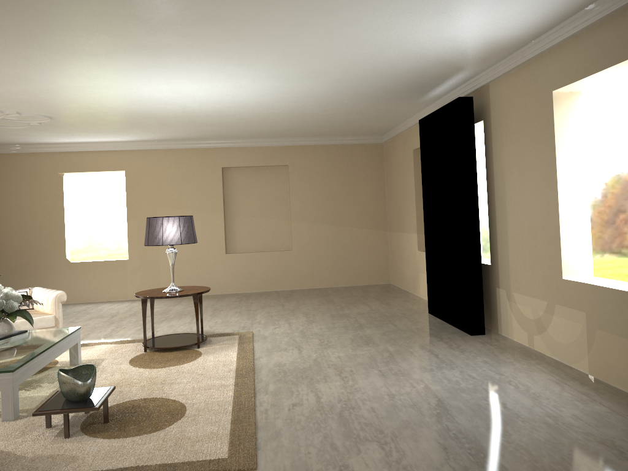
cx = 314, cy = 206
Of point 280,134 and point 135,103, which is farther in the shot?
point 280,134

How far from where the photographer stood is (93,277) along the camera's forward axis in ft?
26.6

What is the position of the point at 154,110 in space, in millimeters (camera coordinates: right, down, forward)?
(-1749, -1052, 5970)

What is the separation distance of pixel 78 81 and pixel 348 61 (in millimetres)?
2298

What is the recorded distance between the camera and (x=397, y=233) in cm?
814

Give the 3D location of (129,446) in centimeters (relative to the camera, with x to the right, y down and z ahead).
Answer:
(-94, 122, 276)

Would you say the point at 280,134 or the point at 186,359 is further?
the point at 280,134

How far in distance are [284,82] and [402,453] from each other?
340 cm

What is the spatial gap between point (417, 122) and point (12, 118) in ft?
15.5

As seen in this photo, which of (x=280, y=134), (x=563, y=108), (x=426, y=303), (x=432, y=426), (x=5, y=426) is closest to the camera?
(x=432, y=426)

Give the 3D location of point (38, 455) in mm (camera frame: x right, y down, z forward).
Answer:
(-1366, 1234, 2691)

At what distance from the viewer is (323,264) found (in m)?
8.51

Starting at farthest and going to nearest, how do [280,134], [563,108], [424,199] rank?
[280,134], [424,199], [563,108]

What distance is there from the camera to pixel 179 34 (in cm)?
357

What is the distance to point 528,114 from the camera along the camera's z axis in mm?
4217

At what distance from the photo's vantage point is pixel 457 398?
10.7 ft

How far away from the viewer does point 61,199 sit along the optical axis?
8.07 metres

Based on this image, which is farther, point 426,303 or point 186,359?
point 426,303

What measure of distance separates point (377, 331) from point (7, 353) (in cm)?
473

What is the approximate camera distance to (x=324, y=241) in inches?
335

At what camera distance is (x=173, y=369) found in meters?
4.15

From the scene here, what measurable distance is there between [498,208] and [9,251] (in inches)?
272

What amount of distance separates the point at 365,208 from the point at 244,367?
4.85m
